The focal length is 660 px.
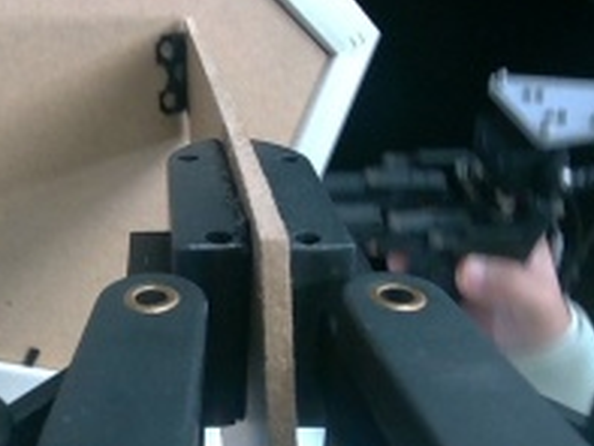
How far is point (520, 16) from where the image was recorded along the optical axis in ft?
4.270

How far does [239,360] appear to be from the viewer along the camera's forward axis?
0.279ft

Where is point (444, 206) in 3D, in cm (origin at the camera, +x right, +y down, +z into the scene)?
(8.1, -0.9, 38.6)

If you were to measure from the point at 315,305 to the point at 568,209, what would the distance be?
13.29 inches

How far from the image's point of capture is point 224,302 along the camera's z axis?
83 millimetres

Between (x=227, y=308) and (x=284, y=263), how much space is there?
1.1 cm

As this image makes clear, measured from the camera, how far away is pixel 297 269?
0.267ft

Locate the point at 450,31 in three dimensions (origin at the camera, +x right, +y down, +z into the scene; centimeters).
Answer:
(28.6, -36.6, 131.4)

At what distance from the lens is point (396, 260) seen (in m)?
0.379

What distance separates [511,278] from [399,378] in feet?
1.118

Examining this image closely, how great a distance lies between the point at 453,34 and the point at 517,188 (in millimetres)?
1010

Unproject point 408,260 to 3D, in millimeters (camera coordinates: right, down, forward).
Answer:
(60, 21, 378)

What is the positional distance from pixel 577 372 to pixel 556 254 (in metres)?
0.078

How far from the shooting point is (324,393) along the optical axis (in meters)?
0.084

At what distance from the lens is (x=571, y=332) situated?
16.53 inches

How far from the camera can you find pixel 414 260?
14.88 inches

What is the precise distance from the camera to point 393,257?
1.245 ft

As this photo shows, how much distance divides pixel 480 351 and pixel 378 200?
0.327 meters
